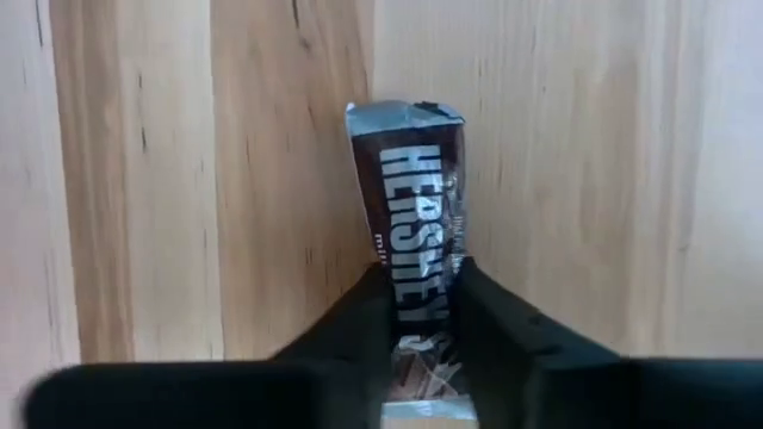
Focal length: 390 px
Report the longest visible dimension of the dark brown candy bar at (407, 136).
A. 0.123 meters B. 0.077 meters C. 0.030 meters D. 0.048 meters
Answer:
D. 0.048 meters
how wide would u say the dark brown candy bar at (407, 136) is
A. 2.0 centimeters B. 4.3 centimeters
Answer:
A. 2.0 centimeters
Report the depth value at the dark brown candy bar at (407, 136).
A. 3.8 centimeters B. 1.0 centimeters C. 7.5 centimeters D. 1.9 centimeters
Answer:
C. 7.5 centimeters
